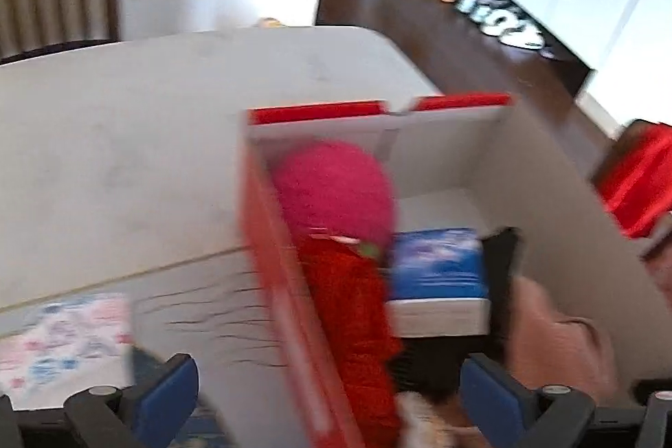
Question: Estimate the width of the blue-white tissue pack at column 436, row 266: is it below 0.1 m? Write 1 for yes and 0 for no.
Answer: 1

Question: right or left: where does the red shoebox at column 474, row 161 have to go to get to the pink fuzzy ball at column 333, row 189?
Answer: left

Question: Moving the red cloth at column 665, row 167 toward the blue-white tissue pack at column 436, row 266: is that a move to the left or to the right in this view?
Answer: left

